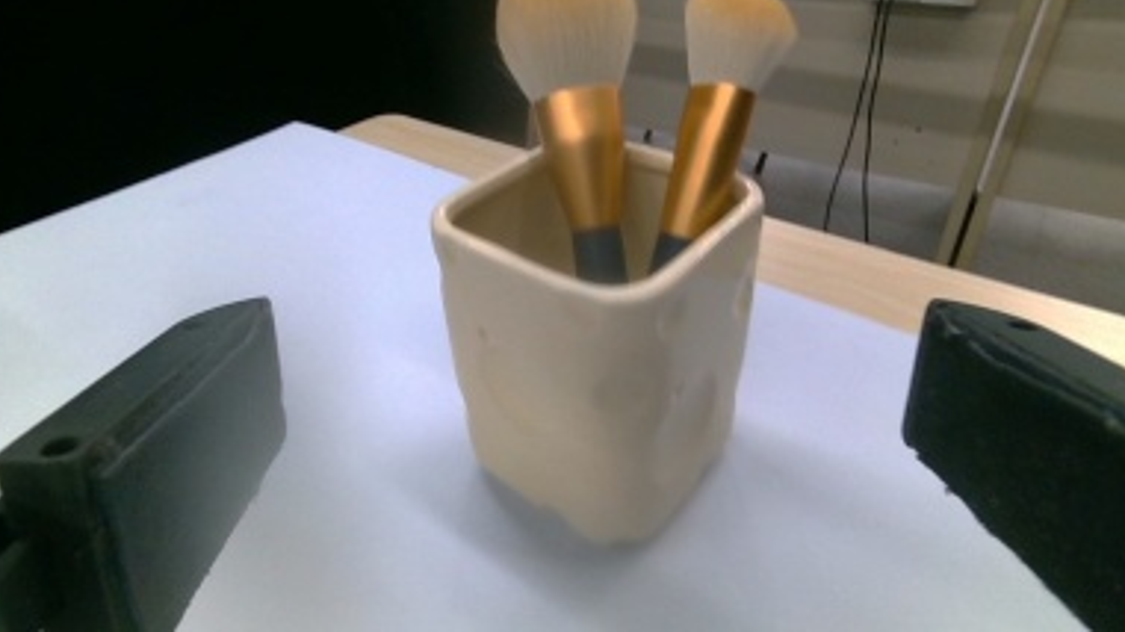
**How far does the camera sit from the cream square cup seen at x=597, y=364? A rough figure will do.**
About 16 cm from the camera.

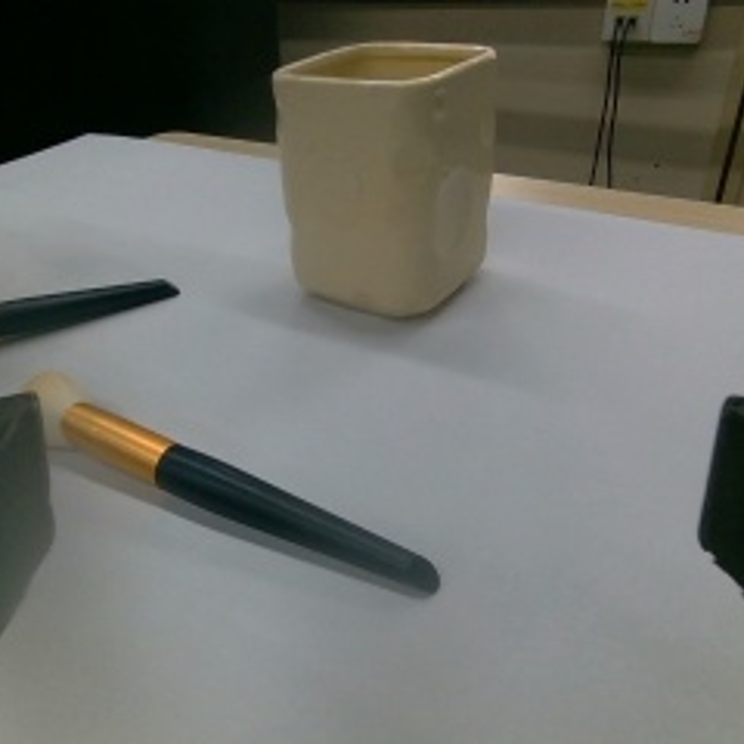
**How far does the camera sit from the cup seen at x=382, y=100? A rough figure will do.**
About 26 cm from the camera.

